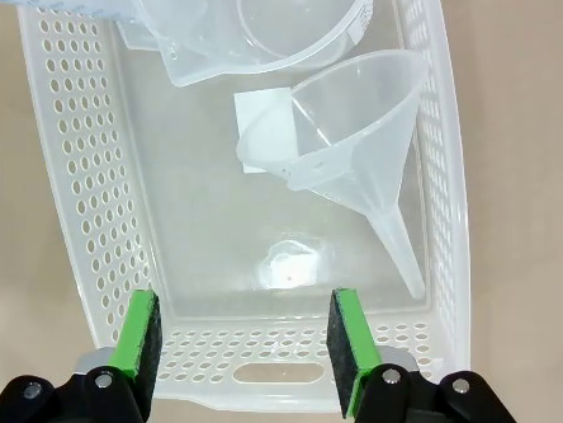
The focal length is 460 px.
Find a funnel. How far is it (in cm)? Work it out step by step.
Pixel: (358, 151)
Opposite edges: (245, 171), (404, 173)
Apparent size = √((404 − 245)² + (173 − 171)²) = 159 px
Physical size ≈ 10.0 cm
Depth = focal length × physical size / apparent size = 460 × 10.0 / 159 = 28.9 cm
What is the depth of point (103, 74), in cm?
29.4
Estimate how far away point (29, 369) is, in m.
0.412
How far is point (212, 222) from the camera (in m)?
0.313
